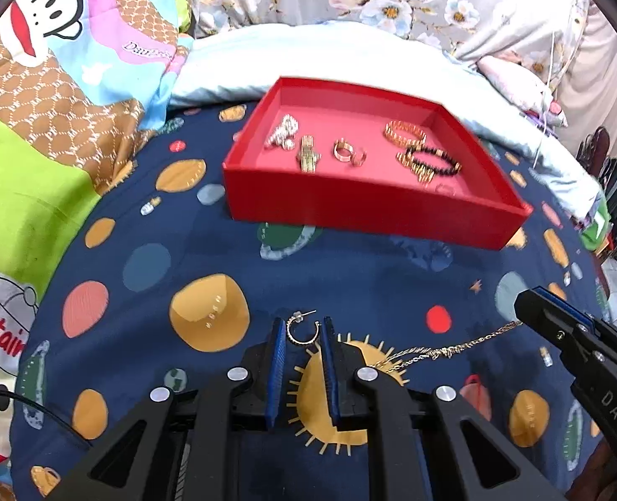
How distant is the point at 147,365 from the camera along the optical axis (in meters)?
0.117

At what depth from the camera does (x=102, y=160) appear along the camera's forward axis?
0.675ft

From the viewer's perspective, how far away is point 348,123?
305mm

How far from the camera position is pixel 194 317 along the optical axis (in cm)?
13.2

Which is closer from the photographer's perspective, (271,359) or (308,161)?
(271,359)

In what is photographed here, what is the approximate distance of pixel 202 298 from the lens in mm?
136

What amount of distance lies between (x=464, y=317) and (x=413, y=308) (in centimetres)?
4.2

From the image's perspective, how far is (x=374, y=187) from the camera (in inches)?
6.08

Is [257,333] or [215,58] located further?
[215,58]

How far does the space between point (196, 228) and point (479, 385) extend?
0.755 feet

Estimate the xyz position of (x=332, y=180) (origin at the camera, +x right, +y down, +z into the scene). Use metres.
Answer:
(0.015, -0.043, 0.153)

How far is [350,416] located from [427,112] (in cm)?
39.1

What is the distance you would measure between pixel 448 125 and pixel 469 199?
0.671 feet

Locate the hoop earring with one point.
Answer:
(301,330)

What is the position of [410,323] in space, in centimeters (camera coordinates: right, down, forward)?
(6.5, 4.6, 15.0)

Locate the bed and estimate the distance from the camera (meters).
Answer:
(386, 279), 0.165 meters

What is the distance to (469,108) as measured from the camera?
14.68 inches

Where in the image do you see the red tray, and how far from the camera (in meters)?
[369, 220], 0.178 meters

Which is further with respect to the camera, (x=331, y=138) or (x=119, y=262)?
(x=331, y=138)

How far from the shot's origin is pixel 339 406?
66 millimetres
